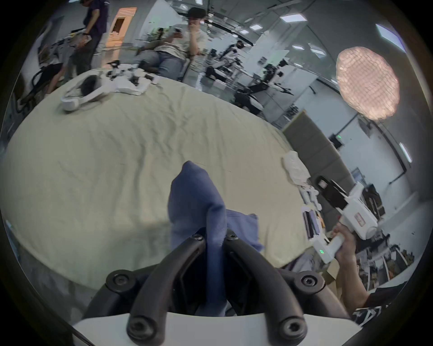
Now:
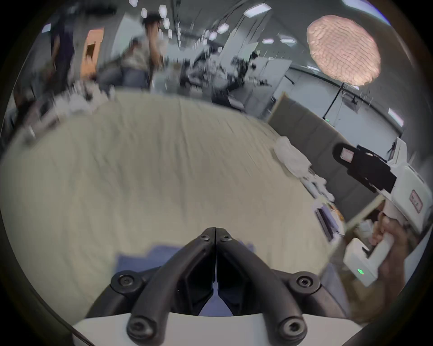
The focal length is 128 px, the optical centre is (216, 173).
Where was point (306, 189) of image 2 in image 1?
[301, 195]
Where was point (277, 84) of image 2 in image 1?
[299, 94]
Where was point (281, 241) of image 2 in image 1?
[276, 225]
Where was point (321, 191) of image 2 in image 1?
[313, 200]
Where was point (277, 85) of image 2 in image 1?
[299, 95]
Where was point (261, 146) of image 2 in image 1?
[274, 154]
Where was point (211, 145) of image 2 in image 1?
[240, 148]
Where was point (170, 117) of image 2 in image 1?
[209, 116]
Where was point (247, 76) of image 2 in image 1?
[273, 81]
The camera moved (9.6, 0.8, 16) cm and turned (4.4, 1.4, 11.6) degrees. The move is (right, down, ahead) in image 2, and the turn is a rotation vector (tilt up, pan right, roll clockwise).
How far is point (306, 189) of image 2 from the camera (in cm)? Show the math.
Same point in image 1: (301, 195)
Lens distortion: too large to triangulate
Depth by eye ≈ 54.6 cm
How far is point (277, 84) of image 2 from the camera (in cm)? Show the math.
Same point in image 1: (299, 94)
Lens distortion: too large to triangulate
Depth by eye ≈ 207.8 cm
